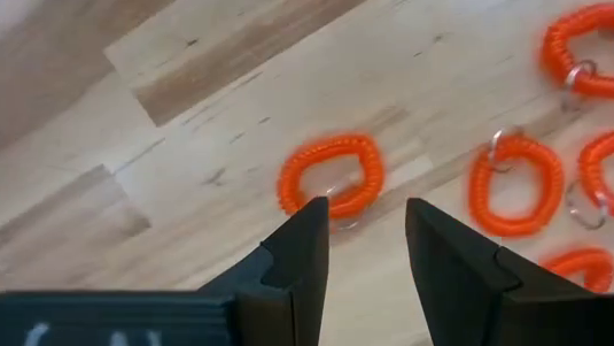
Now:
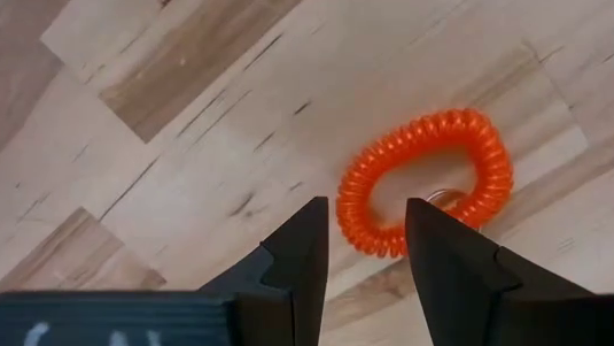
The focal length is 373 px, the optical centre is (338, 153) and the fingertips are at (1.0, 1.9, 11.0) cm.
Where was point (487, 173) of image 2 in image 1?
[369, 176]
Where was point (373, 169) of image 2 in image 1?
[302, 165]
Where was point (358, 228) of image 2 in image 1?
[288, 199]
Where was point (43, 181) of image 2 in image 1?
[77, 143]
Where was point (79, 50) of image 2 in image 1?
[127, 62]
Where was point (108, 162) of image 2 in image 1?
[128, 136]
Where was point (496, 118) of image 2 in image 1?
[379, 144]
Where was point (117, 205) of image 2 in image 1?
[129, 165]
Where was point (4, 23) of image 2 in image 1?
[82, 38]
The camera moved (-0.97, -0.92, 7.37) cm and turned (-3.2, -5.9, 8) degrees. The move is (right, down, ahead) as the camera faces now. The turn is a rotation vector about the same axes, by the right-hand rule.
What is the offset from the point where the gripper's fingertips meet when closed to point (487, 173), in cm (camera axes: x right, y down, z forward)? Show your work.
Match in image 1: (369, 176)
Lens distortion: small
With the camera's turn undone = (369, 176) rotated by (3.2, 5.9, -8) degrees = (409, 148)
Disparity in x = 409 - 487 = -78 px
Pixels from centre = 409 - 338 = 71 px
Depth = (focal length * move right - pixels from centre * move ahead) / disparity = (373 * (-0.97) - 71 * 7.37) / (-78) = (-361.81 - 523.27) / (-78) = -885.08 / (-78) = 11.3 cm
Right of the camera = (x - centre x) * depth / focal length = (487 - 338) * 11.3 / 373 = 4.5 cm
Down from the camera = (y - centre y) * depth / focal length = (173 - 153) * 11.3 / 373 = 0.6 cm
Offset = (right, down, depth) - fingertips = (4.5, 0.6, 11.3) - (1.0, 1.9, 11.0) = (3.5, -1.3, 0.3) cm
Is that point where the fingertips would close? maybe
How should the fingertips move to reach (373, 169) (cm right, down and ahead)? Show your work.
Match in image 1: (302, 165)
Lens distortion: small
With the camera's turn undone = (302, 165) rotated by (3.2, 5.9, -8) degrees = (341, 146)
Disparity in x = 341 - 373 = -32 px
Pixels from centre = 341 - 338 = 3 px
Depth = (focal length * move right - pixels from centre * move ahead) / disparity = (373 * (-0.97) - 3 * 7.37) / (-32) = (-361.81 - 22.11) / (-32) = -383.92 / (-32) = 12.0 cm
Right of the camera = (x - centre x) * depth / focal length = (373 - 338) * 12.0 / 373 = 1.1 cm
Down from the camera = (y - centre y) * depth / focal length = (169 - 153) * 12.0 / 373 = 0.5 cm
Offset = (right, down, depth) - fingertips = (1.1, 0.5, 12.0) - (1.0, 1.9, 11.0) = (0.1, -1.4, 1.0) cm
Is that point where the fingertips would close? maybe
